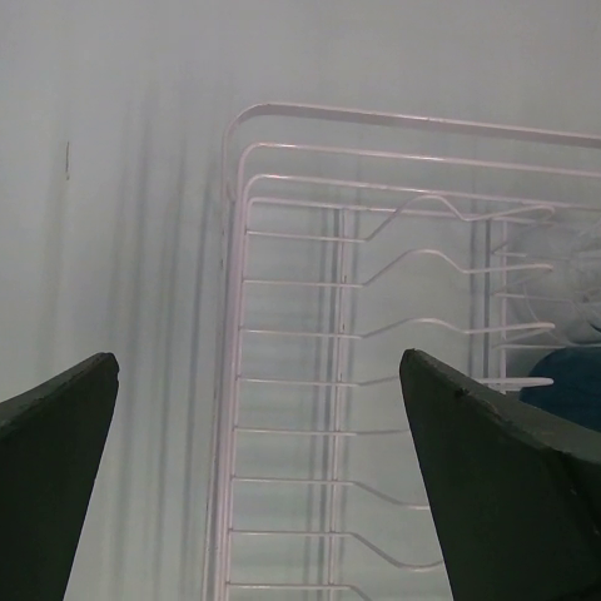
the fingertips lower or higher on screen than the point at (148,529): higher
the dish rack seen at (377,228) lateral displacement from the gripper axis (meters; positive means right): +0.079
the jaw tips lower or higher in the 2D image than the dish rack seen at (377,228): lower
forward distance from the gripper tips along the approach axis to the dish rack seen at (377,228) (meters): 0.167
